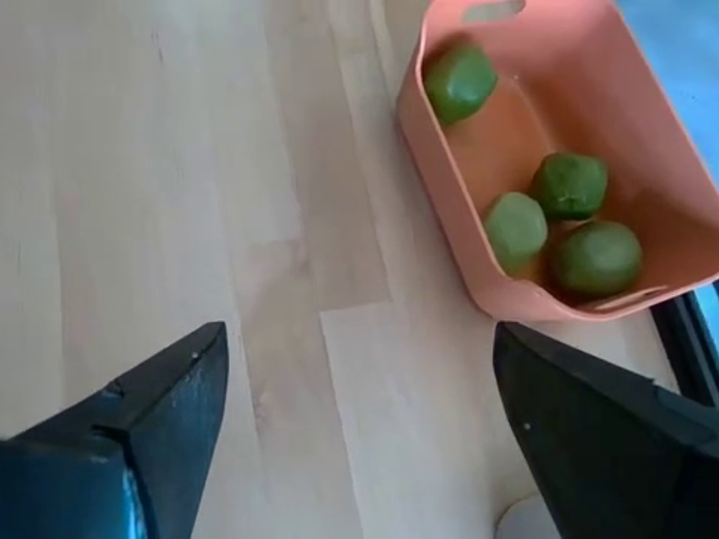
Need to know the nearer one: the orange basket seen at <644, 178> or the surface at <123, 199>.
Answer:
The surface at <123, 199>
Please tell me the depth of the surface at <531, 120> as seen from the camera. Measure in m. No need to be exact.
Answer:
Approximately 0.37 meters
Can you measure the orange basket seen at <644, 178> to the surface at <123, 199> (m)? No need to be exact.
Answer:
Approximately 0.32 meters
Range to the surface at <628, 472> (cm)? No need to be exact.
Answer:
Approximately 7 centimeters
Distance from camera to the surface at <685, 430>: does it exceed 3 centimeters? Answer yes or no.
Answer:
Yes
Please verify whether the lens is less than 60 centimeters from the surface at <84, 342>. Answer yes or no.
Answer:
Yes
